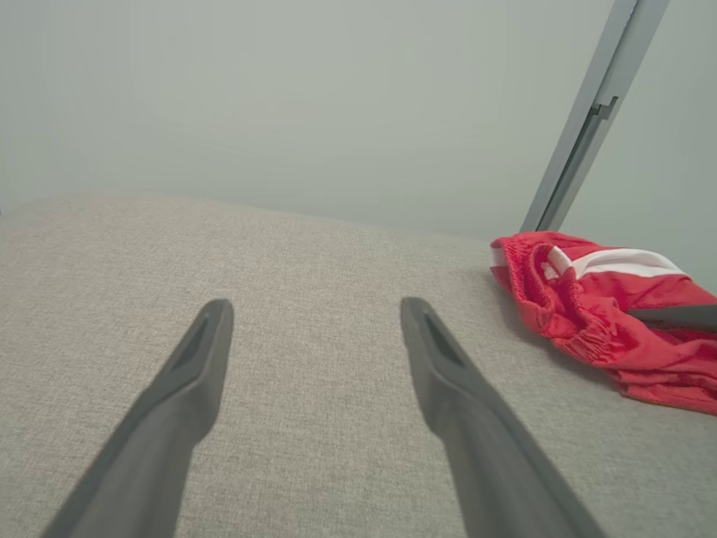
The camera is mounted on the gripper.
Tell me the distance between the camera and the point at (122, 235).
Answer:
approximately 33 centimetres
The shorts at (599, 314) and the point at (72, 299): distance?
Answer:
approximately 34 centimetres
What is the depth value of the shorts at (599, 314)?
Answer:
approximately 28 centimetres
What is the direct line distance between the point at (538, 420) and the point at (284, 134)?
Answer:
approximately 53 centimetres
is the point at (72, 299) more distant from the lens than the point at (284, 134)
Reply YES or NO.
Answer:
NO
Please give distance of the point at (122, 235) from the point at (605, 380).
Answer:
approximately 36 centimetres
